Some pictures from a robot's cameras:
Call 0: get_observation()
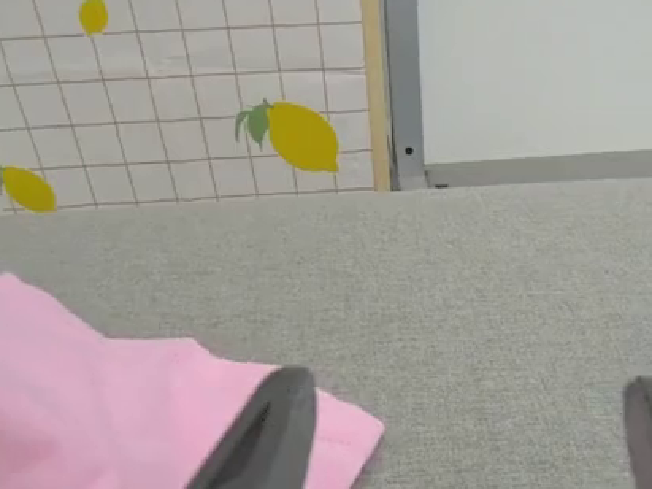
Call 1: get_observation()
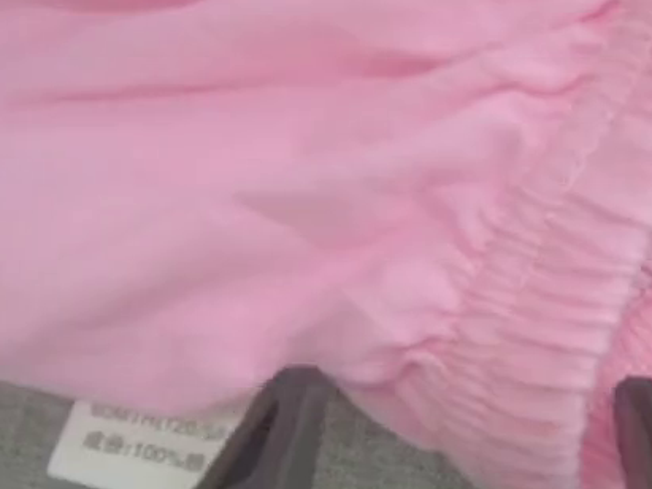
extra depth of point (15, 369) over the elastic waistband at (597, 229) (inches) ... 1
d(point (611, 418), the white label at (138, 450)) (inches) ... 3
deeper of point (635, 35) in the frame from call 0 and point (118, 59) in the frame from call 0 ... point (635, 35) in the frame from call 0
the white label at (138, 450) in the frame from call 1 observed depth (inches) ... 5
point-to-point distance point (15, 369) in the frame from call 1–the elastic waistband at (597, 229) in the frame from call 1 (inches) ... 3
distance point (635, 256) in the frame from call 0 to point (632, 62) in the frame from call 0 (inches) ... 32
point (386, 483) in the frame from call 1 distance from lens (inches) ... 4
